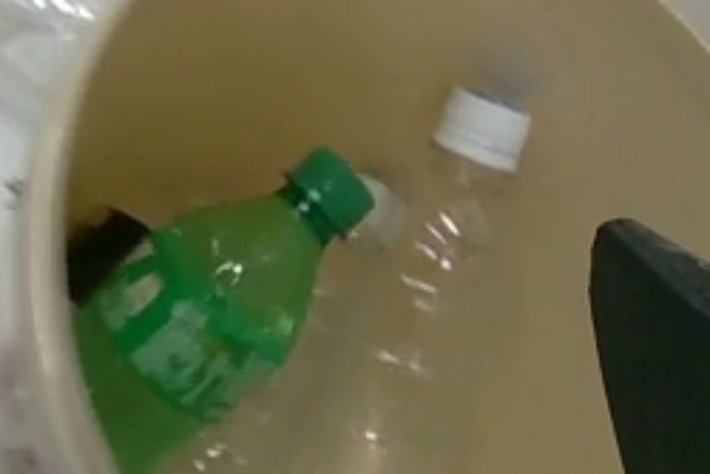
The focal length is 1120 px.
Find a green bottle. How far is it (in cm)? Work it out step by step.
Position in the image: (191, 322)
Edge pixels: (160, 230), (276, 369)
Size in pixels = √((276 - 160)² + (369 - 230)²) = 181 px
Real size ≈ 6.2 cm
Distance = focal length × real size / size in pixels = 1120 × 6.2 / 181 = 38.4 cm
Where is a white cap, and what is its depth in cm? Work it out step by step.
Position in the image: (489, 134)
Edge pixels: (444, 115), (523, 147)
Size in pixels = √((523 - 444)² + (147 - 115)²) = 85 px
Real size ≈ 2.9 cm
Distance = focal length × real size / size in pixels = 1120 × 2.9 / 85 = 38.2 cm
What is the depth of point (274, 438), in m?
0.459
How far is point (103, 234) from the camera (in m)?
0.389
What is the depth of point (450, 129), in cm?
39.0
